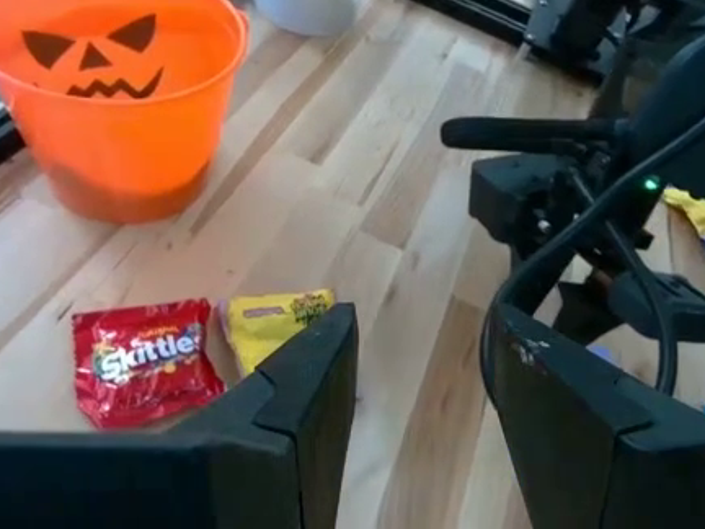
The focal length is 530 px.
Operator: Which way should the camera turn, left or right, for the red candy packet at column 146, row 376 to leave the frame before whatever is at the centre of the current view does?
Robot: right
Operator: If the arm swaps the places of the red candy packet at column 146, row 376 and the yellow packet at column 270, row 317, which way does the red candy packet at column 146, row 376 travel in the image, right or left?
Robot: right
